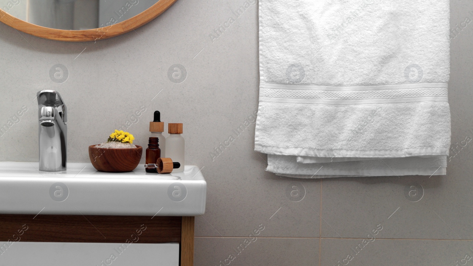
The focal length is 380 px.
Q: What's the range from the camera to the chrome faucet (centimeters)?
A: 67.3
Q: What's the range from the camera to the wooden bowl (centimeters)?
A: 67.8
Q: What's the range from the camera to the frosted white bottle at 175,145 (centimeters)?
A: 73.7
